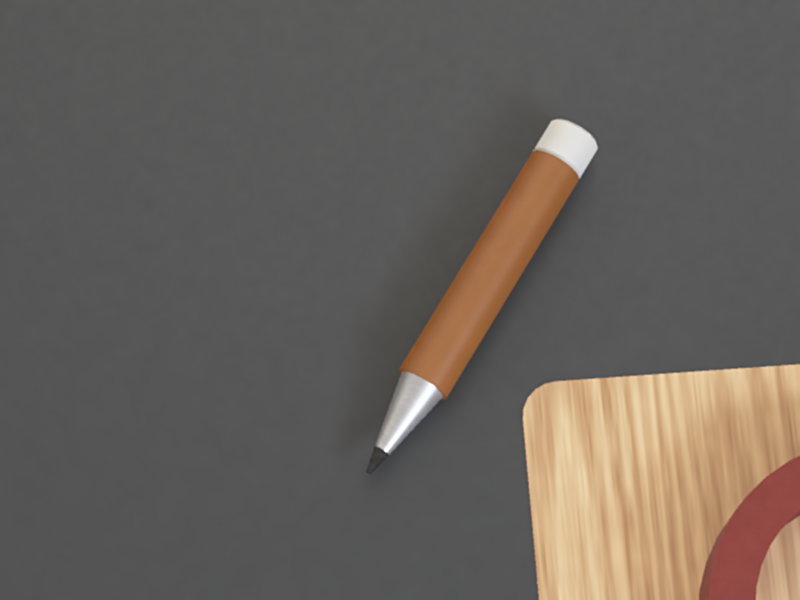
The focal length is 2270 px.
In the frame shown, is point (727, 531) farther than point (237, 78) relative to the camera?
No

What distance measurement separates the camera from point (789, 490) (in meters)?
0.686

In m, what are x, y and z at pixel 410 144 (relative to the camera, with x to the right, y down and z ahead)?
(0.003, -0.051, 0.742)

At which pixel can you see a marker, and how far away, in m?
[485, 280], 0.711 m

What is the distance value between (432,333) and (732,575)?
0.388ft

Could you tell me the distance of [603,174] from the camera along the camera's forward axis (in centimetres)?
73.9

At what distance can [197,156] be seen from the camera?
740 millimetres

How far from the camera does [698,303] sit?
0.727 metres

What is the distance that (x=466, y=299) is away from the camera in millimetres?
709

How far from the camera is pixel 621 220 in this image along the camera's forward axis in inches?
28.92

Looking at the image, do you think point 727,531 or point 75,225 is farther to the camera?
point 75,225

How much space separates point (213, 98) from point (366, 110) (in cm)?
5.0

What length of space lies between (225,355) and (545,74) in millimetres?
141

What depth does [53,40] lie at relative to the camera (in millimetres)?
751

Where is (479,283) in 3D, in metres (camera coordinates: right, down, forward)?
(0.025, -0.005, 0.711)

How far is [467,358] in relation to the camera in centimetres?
71.0

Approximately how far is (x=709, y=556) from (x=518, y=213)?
122mm
